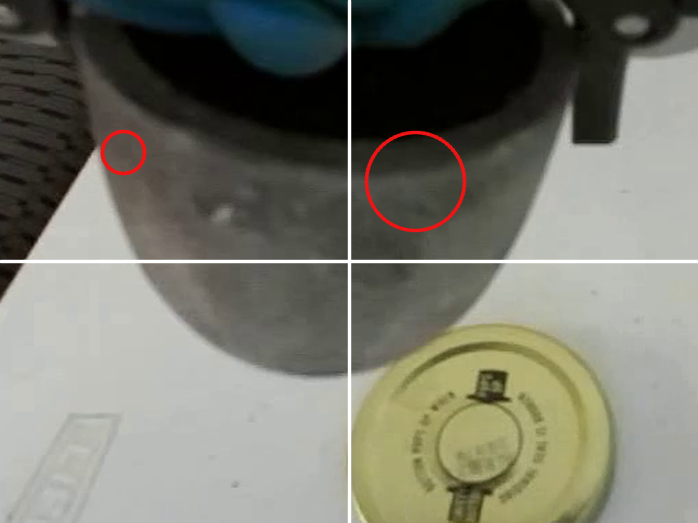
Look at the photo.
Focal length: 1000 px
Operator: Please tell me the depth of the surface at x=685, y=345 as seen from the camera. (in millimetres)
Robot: 251 millimeters or so.
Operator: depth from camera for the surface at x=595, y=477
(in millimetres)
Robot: The depth is 232 millimeters.
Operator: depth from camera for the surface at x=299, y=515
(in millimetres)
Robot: Roughly 258 millimeters from the viewpoint.
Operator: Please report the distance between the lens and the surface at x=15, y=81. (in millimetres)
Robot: 480 millimeters.
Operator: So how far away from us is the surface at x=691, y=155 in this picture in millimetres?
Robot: Somewhere near 284 millimeters.
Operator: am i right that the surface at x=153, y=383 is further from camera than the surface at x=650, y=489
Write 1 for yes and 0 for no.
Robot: 1
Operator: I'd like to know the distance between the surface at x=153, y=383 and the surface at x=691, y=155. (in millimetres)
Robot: 166 millimeters
